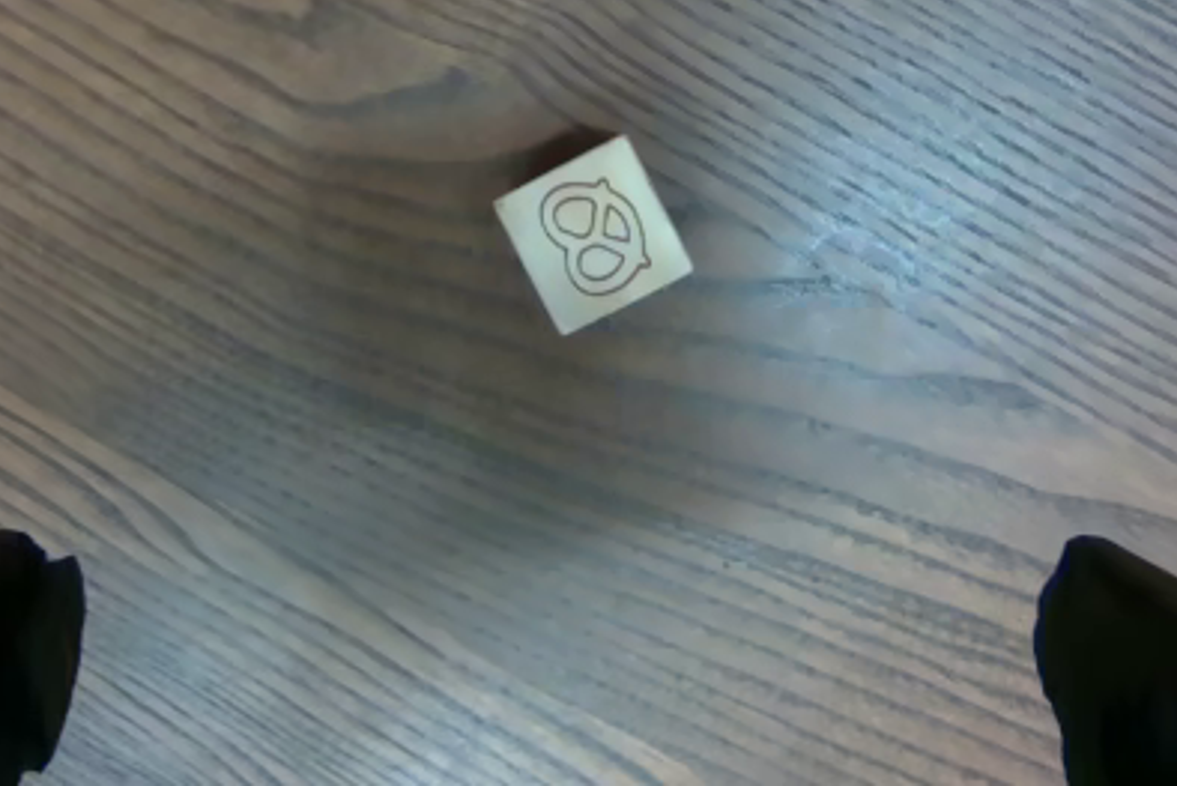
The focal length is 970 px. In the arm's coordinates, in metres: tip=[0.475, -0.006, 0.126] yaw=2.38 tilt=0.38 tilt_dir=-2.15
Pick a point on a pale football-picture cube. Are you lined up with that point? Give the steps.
Pale football-picture cube: pixel (589, 228)
Where the gripper would land: (558, 350)
Offset right in the image ≈ 0.006 m
Offset up in the image ≈ 0.030 m
Image right, in the arm's axes = (cos(yaw), sin(yaw)) = (cos(2.38), sin(2.38)) = (-0.724, 0.690)
Image up, in the arm's axes = (-sin(yaw), cos(yaw)) = (-0.690, -0.724)
Move = offset right · image right + offset up · image up = 0.006 · (-0.724, 0.690) + 0.030 · (-0.690, -0.724) = (-0.025, -0.018) m
Goal = tip + move = (0.475, -0.006) + (-0.025, -0.018) = (0.450, -0.024) m
Length of the move = √((-0.025)² + (-0.018)²) = 0.031 m
Lined up (within 0.02 m)? 0.031 ≥ 0.02, so no
